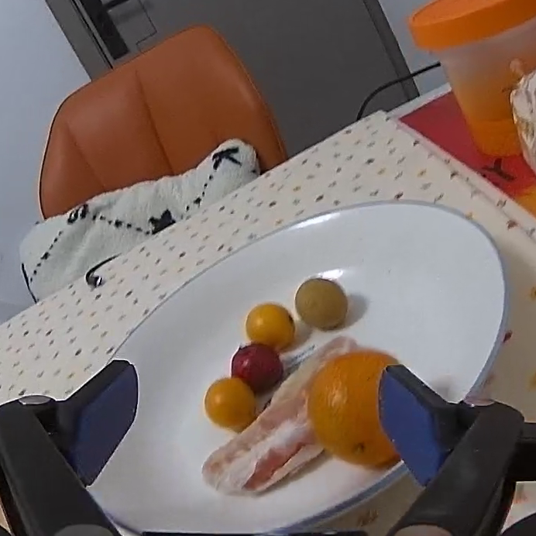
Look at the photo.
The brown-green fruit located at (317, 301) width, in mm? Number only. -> 26
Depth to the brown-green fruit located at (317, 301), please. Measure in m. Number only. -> 0.267
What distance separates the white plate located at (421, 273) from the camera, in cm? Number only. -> 25.5
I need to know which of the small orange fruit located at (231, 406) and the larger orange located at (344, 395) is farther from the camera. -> small orange fruit
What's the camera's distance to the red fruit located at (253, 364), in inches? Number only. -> 10.0
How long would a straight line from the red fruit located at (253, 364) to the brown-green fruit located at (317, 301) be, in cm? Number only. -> 4.2
